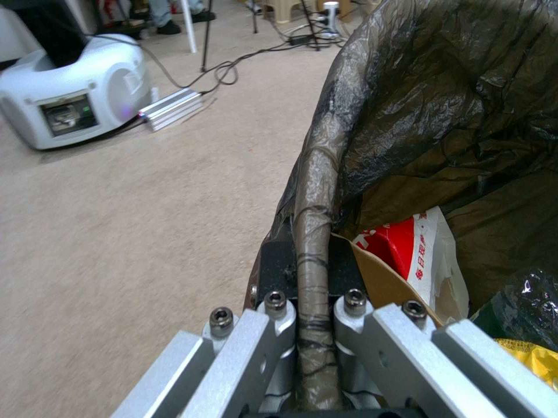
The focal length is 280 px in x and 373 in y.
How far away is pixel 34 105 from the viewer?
834mm

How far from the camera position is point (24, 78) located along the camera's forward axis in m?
0.830

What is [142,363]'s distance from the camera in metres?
0.457

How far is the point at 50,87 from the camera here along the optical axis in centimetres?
84.1

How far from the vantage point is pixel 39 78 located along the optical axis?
833 mm

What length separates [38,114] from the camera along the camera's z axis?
0.846m

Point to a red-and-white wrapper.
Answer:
[418, 249]
